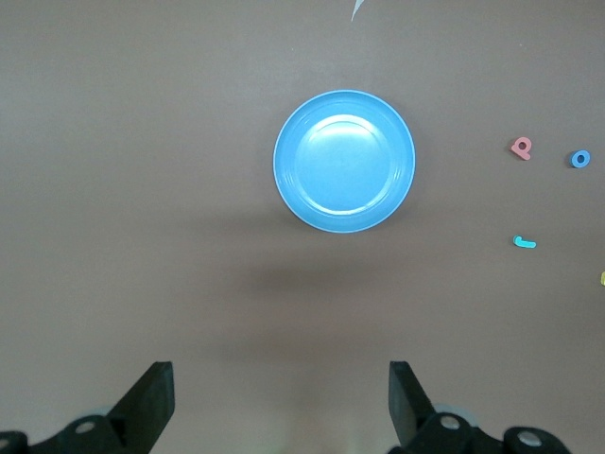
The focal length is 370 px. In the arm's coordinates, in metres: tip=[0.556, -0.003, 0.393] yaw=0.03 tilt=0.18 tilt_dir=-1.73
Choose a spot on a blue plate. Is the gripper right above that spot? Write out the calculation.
Blue plate: pixel (343, 156)
Where the gripper would land: (307, 203)
Gap right in the image ≈ 0.053 m
Gap up in the image ≈ 0.065 m
Image right, in the arm's axes = (cos(yaw), sin(yaw)) = (cos(0.03), sin(0.03)) = (1.000, 0.030)
Image up, in the arm's axes = (-sin(yaw), cos(yaw)) = (-0.030, 1.000)
Move = gap right * image right + gap up * image up = 0.053 * (1.000, 0.030) + 0.065 * (-0.030, 1.000) = (0.051, 0.067) m
Goal = tip + move = (0.556, -0.003) + (0.051, 0.067) = (0.607, 0.064) m
Length of the move = sqrt(0.051^2 + 0.067^2) = 0.084 m
Lined up (within 0.02 m)? 0.084 >= 0.02, so no
